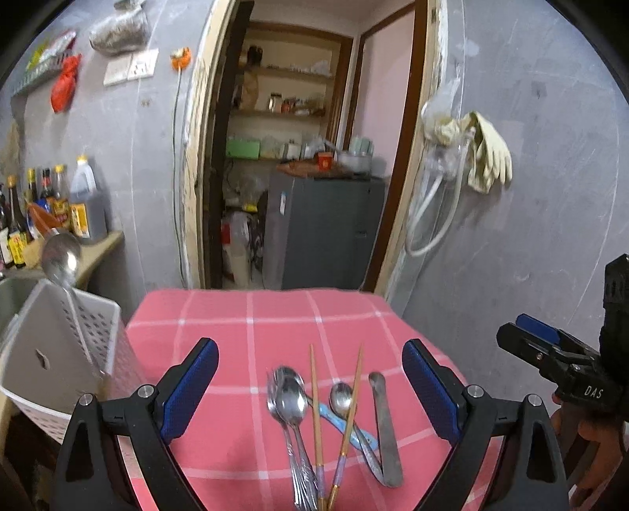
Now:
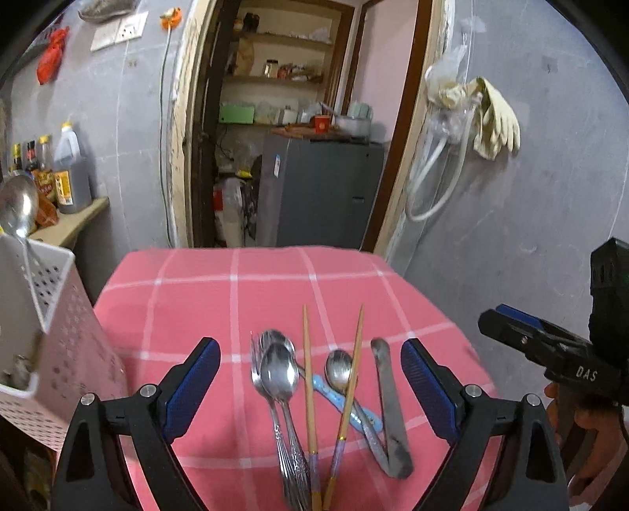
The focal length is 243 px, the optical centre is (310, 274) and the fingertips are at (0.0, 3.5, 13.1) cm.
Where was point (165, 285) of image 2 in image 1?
[188, 326]
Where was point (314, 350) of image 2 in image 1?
[320, 383]
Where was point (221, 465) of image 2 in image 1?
[243, 476]
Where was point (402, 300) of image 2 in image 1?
[397, 339]
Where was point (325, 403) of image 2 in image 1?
[329, 427]
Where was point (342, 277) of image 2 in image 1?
[344, 319]
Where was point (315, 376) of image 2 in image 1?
[321, 404]
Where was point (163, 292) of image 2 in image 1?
[186, 332]
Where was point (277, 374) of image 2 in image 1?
[290, 403]
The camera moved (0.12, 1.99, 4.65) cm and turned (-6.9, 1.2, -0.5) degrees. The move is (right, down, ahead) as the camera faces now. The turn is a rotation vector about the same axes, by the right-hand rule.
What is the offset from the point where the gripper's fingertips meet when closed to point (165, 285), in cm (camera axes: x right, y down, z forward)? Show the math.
Match in image 1: (188, 326)
Lens distortion: too large to triangulate
Estimated depth ≈ 26.2 cm
Right of the camera ≈ -18.0 cm
Down from the camera ≈ 1.5 cm
From the fingertips = (right, down, depth) - fingertips = (-18.0, 1.5, 26.2) - (0.0, 3.5, 13.1) = (-18.0, -2.0, 13.1) cm
Between the fingers? no
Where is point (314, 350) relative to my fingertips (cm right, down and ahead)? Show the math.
Match in image 1: (320, 383)
Lens distortion: small
Without the rotation = (320, 383) rotated by (6.9, -1.2, 0.5) degrees = (314, 349)
Parallax in y = 349 - 350 = -1 px, too small to triangulate
Estimated depth ≈ 24.1 cm
Right of the camera ≈ 0.4 cm
Down from the camera ≈ 7.8 cm
From the fingertips = (right, down, depth) - fingertips = (0.4, 7.8, 24.1) - (0.0, 3.5, 13.1) = (0.4, 4.3, 11.0) cm
Between the fingers? no
